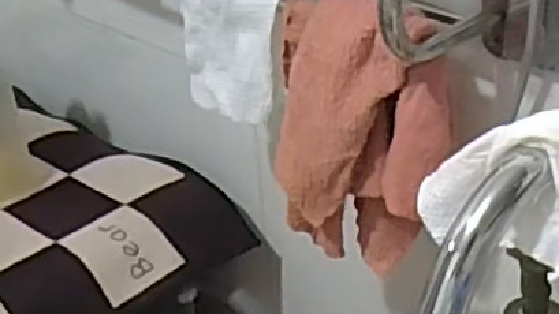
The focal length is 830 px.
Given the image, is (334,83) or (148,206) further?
(148,206)

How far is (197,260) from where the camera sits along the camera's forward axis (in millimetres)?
862

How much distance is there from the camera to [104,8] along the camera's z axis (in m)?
0.97

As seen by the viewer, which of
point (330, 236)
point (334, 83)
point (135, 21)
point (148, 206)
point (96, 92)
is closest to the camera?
point (334, 83)

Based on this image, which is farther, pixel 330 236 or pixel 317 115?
pixel 330 236

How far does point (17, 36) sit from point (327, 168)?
0.70 m

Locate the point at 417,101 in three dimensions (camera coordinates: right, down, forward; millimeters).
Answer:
(92, -37, 545)

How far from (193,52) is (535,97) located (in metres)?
0.28

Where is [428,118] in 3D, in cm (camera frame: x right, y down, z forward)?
(9.9, -2.6, 54.6)

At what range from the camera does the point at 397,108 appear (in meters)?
0.56

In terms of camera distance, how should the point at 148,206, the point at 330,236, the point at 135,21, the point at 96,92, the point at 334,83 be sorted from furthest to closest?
the point at 96,92 → the point at 135,21 → the point at 148,206 → the point at 330,236 → the point at 334,83

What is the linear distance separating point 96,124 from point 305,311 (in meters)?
0.35

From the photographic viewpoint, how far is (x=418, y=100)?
1.786ft

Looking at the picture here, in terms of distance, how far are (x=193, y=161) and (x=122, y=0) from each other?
225 mm

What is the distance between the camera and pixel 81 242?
79.5cm

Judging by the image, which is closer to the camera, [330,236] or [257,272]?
[330,236]

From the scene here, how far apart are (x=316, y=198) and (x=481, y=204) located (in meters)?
0.22

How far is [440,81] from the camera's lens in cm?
55.0

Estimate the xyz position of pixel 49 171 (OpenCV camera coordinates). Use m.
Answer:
(-0.239, 0.016, 0.897)

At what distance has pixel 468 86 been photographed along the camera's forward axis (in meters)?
0.62

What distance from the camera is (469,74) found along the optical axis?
61.1 centimetres

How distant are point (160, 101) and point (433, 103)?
58.7 centimetres

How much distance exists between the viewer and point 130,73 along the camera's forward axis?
109.4cm
